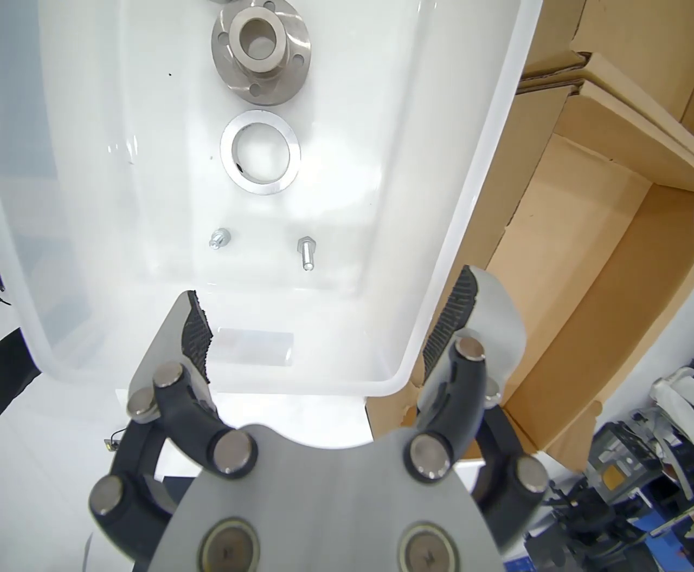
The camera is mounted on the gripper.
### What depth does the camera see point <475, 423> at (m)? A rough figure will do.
It's 0.07 m away.

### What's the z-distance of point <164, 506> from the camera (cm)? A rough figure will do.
It's 6 cm away.

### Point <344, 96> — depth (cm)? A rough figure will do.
Depth: 17 cm.

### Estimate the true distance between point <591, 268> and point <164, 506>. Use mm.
I'd say 371 mm.

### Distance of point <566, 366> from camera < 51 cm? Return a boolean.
True

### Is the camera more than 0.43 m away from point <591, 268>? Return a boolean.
False

